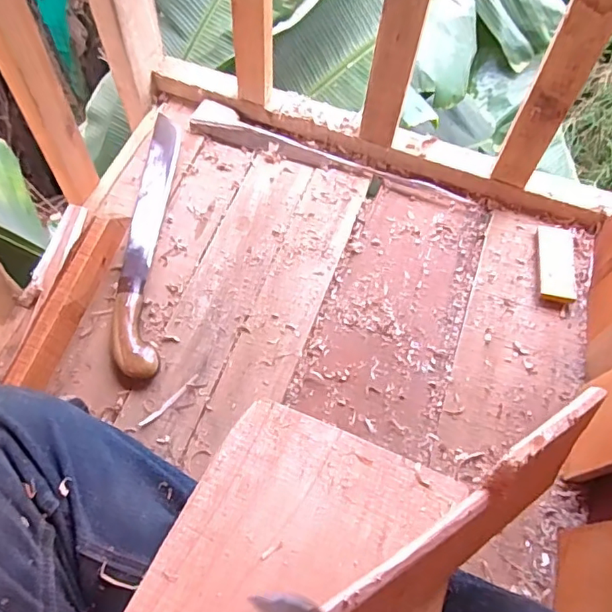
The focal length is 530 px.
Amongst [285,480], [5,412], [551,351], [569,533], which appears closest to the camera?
[5,412]

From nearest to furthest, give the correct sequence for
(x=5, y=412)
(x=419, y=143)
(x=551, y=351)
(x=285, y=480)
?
(x=5, y=412) → (x=285, y=480) → (x=551, y=351) → (x=419, y=143)

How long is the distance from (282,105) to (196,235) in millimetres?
249

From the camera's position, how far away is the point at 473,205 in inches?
30.94

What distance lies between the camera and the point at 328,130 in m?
0.805

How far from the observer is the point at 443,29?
1.350 metres

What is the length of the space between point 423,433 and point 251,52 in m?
0.559

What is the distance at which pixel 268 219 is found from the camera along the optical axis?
0.761 metres

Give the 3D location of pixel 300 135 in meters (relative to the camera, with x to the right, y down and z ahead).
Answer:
(-0.009, -0.265, 0.821)

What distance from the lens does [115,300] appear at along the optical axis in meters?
0.689

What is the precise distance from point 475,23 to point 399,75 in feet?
2.966

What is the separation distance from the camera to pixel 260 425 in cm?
45.2

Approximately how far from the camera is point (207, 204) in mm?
770

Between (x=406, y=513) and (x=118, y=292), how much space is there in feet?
1.507

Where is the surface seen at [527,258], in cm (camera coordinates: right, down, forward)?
(31.1, -6.7, 74.5)

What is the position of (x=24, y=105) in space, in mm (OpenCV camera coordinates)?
(-325, -232, 612)

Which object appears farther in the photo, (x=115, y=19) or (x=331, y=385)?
(x=115, y=19)

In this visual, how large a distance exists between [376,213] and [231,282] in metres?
0.237

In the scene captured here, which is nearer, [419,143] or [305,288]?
[305,288]

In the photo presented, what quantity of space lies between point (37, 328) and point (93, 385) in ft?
0.330

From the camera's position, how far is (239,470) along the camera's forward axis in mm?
429

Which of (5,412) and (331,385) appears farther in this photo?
(331,385)

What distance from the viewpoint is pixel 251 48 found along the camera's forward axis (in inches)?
28.77
